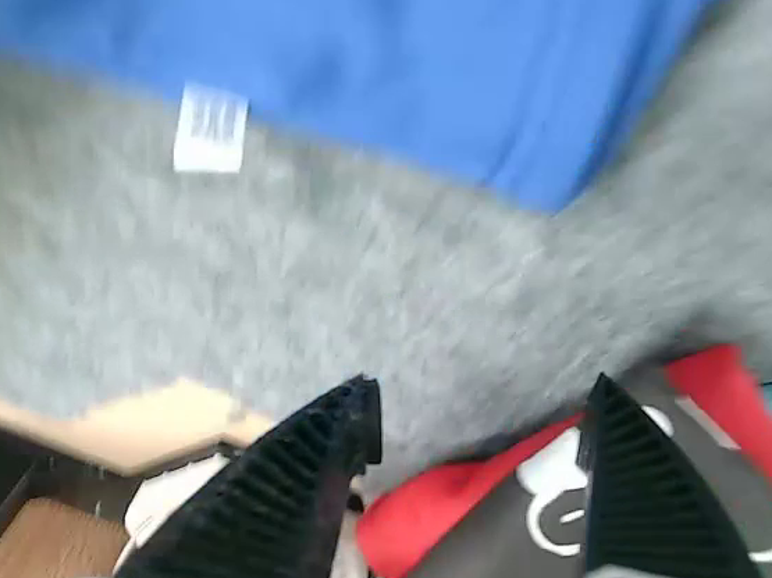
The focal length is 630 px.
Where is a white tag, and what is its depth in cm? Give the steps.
Position in the image: (210, 131)
Edge pixels: (205, 172), (216, 89)
Apparent span = √((216 - 205)² + (172 - 89)²) = 84 px
Actual span ≈ 2.4 cm
Depth = focal length × actual span / apparent span = 630 × 2.4 / 84 = 18.0 cm
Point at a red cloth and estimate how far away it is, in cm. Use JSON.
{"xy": [430, 509], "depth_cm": 21.3}
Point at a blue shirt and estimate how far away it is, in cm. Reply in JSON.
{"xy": [404, 59], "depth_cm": 15.4}
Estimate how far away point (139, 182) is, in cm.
18.5
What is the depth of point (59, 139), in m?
0.18
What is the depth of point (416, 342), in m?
0.21
